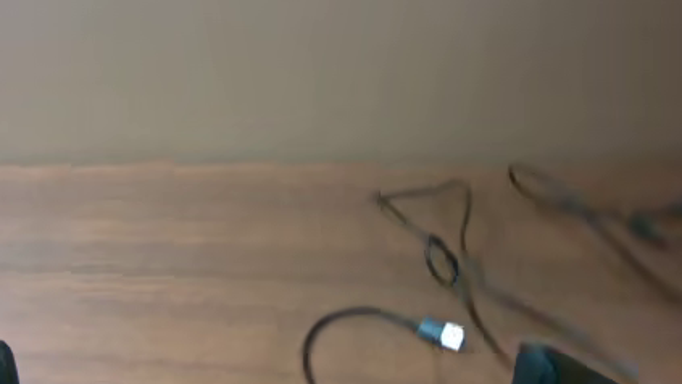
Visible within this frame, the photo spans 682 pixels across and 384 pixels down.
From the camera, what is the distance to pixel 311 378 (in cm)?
33.8

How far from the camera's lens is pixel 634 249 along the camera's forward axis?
1.565 ft

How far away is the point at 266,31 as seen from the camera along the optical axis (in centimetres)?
57.9

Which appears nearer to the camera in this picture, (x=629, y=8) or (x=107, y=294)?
(x=107, y=294)

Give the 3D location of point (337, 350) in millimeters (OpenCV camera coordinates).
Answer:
(-4, 108, 361)

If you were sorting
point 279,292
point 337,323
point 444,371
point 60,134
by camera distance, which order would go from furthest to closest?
point 60,134 > point 279,292 > point 337,323 > point 444,371

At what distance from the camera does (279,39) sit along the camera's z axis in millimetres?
584

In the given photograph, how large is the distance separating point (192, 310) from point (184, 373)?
63 millimetres

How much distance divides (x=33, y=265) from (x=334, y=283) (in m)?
0.271

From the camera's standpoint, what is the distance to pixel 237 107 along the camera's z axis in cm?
62.0

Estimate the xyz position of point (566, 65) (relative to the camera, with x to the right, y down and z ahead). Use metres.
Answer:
(0.243, -0.139, 0.601)

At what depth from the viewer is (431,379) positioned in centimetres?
34.1

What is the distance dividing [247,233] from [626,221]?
351mm

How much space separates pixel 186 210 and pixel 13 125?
298 mm

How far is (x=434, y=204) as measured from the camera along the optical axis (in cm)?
54.6

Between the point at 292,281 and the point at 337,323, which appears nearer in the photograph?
the point at 337,323

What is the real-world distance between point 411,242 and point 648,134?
34.1 cm

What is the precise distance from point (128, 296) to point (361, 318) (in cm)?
18.7

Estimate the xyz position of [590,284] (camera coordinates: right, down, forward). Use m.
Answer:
(0.190, 0.071, 0.432)

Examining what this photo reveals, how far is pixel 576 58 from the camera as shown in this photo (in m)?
0.598

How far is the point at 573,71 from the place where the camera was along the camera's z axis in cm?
60.5

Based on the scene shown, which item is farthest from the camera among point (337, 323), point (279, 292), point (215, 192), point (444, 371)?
point (215, 192)

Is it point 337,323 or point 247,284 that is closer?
point 337,323
